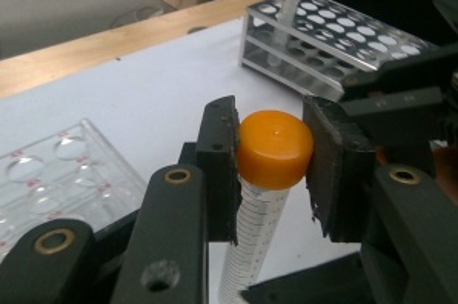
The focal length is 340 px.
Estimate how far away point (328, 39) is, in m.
0.320
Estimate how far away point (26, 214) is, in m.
0.153
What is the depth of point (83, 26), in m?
1.802
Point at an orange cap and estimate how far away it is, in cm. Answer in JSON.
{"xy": [274, 149], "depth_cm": 8.8}
